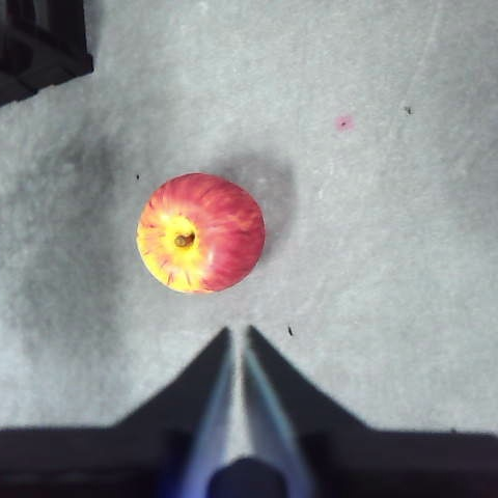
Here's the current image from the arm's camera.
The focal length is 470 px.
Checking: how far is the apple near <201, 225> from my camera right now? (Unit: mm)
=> 257 mm
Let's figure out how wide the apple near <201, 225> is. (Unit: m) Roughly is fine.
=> 0.07 m
